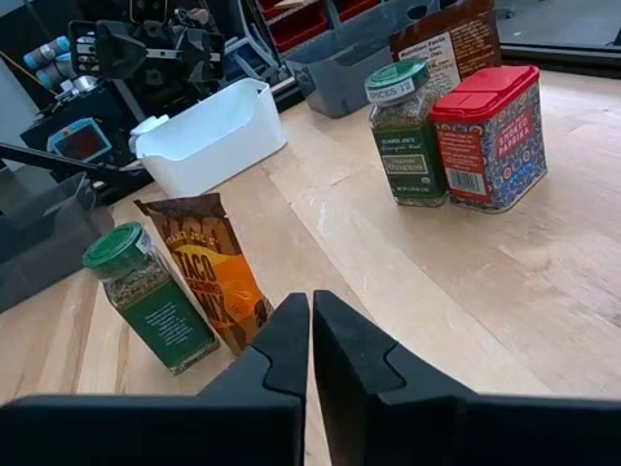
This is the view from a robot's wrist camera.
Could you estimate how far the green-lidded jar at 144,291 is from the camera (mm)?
271 mm
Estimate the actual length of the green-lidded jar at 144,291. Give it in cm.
11.2 cm
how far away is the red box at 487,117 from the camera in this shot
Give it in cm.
25.8 cm
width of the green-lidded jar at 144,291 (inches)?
1.6 in
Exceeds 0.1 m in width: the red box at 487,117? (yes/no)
no
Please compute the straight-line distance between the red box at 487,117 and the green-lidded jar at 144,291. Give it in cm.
24.3 cm
